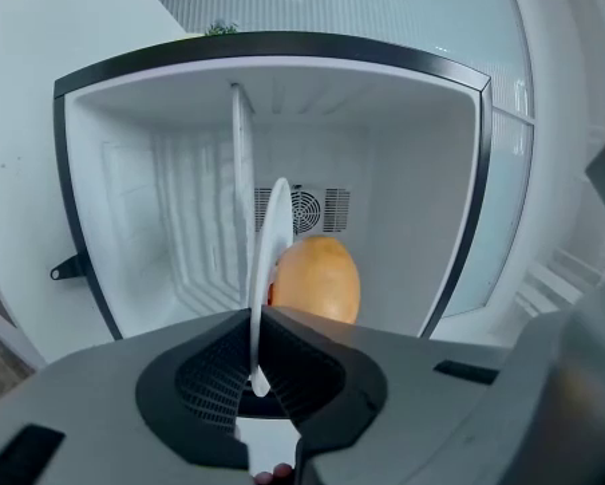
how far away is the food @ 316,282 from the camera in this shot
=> 124 mm.
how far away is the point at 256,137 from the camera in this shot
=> 301 mm.
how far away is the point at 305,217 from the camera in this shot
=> 374 mm.
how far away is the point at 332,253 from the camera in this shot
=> 134 mm.
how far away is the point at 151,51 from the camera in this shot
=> 81 mm.
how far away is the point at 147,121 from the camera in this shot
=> 194 mm.
